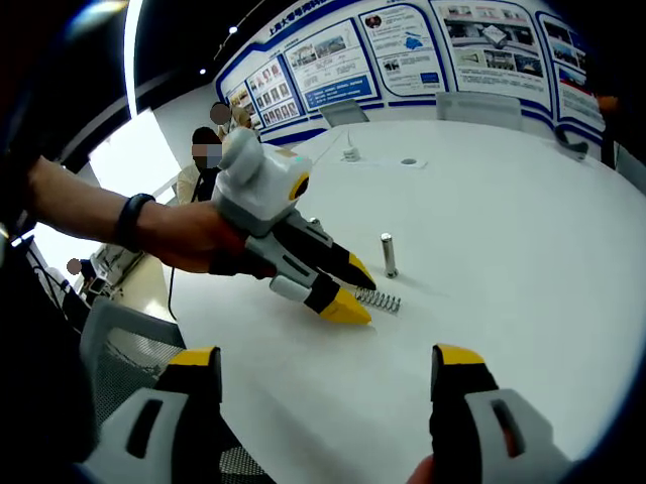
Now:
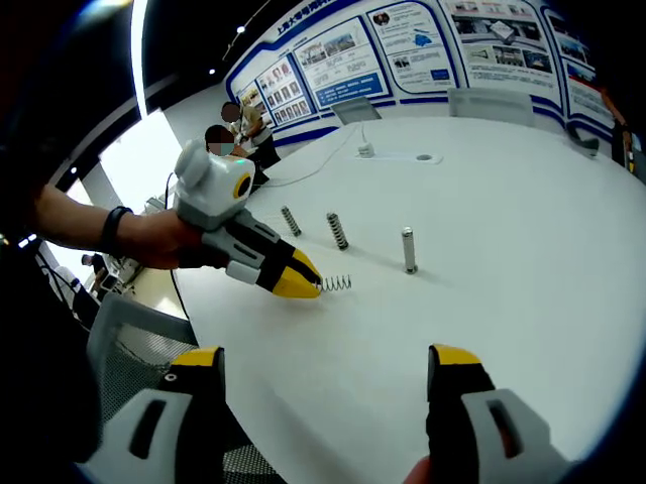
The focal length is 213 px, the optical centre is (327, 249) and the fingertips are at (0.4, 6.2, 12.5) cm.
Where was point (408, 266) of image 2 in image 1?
[388, 271]
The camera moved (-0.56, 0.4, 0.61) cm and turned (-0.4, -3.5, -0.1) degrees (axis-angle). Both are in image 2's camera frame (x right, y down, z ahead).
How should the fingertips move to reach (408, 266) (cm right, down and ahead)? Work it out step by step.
In image 1: (388, 271)
Lens distortion: small
Corrected for the turn = (388, 271) rotated by (0.4, 3.5, 0.1) degrees = (402, 270)
Shift in x = 402 - 408 = -6 px, too small to triangulate
Depth ≈ 22.9 cm
Right of the camera ≈ 9.2 cm
Down from the camera ≈ 2.0 cm
From the fingertips = (right, down, depth) - fingertips = (9.2, 2.0, 22.9) - (0.4, 6.2, 12.5) = (8.8, -4.2, 10.4) cm
Between the fingers? no
